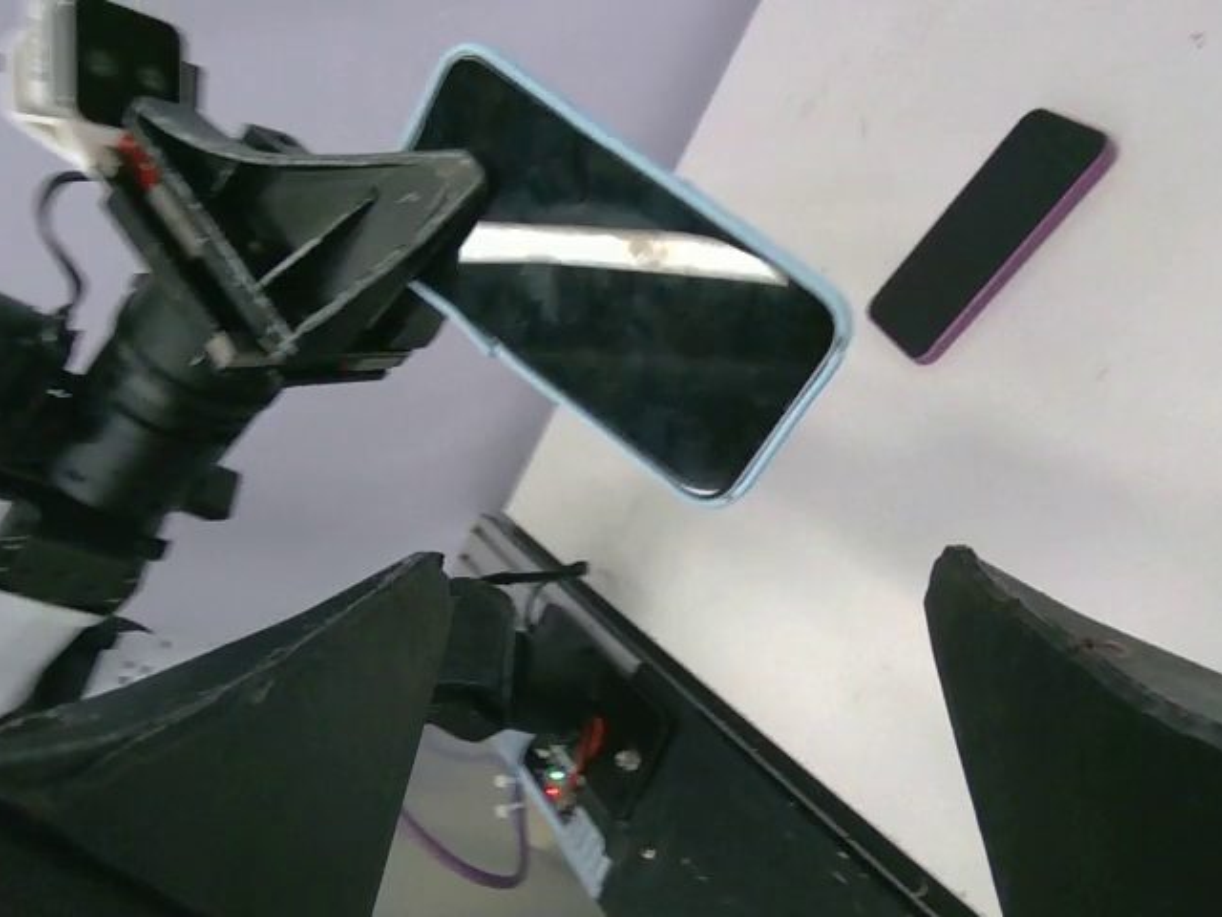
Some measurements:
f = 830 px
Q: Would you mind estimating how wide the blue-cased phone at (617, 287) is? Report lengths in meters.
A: Roughly 0.076 m.
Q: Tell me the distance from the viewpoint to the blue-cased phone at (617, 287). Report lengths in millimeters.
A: Roughly 239 mm.
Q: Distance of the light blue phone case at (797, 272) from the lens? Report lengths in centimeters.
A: Roughly 22.0 cm.
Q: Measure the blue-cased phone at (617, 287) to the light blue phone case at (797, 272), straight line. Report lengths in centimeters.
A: Roughly 5.3 cm.
